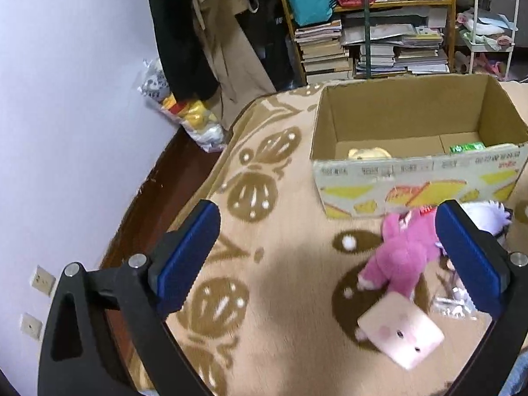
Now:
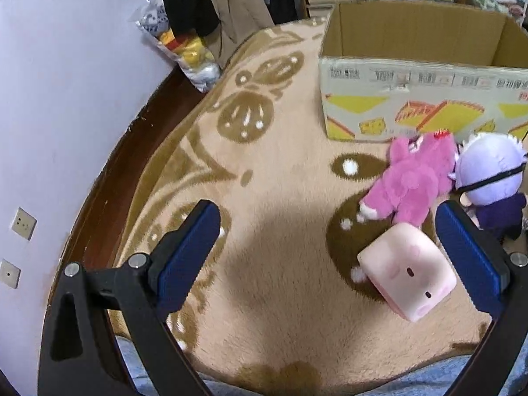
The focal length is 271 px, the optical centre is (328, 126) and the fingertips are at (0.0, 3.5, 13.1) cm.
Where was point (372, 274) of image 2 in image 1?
[370, 335]
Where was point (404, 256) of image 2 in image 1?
[396, 320]
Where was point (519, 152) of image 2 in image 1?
[502, 216]
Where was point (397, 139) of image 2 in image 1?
[389, 215]
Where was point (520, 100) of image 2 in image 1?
[500, 168]
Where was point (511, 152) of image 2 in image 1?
[493, 219]
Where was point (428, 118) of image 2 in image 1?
[415, 196]
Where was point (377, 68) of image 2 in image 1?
[362, 166]
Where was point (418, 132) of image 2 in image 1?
[407, 207]
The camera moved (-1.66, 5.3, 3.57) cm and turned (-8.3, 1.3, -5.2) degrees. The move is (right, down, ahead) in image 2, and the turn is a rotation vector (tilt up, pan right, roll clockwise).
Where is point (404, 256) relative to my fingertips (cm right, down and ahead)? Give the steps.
Same point in image 1: (396, 320)
Lens distortion: noticeable, but triangulation still works here
Corrected for the turn = (396, 320) rotated by (8.3, -1.3, 5.2) degrees = (369, 270)
Shift in x = 369 - 404 = -35 px
Pixels from centre = 369 - 328 = 41 px
Depth = (focal length * move right - pixels from centre * move ahead) / shift = (271 * (-1.66) - 41 * 3.57) / (-35) = (-449.86 - 146.37) / (-35) = -596.23 / (-35) = 17.0 cm
Right of the camera: about 5.4 cm
Down from the camera: about 9.1 cm
Offset = (right, down, depth) - fingertips = (5.4, 9.1, 17.0) - (0.0, 3.5, 13.1) = (5.4, 5.6, 3.9) cm
Between the fingers? no
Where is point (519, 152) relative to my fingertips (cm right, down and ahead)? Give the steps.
Same point in image 1: (502, 216)
Lens distortion: too large to triangulate
Depth by eye: about 21.8 cm
Right of the camera: about 18.9 cm
Down from the camera: about 2.6 cm
Offset = (right, down, depth) - fingertips = (18.9, 2.6, 21.8) - (0.0, 3.5, 13.1) = (18.9, -0.9, 8.7) cm
Between the fingers? no
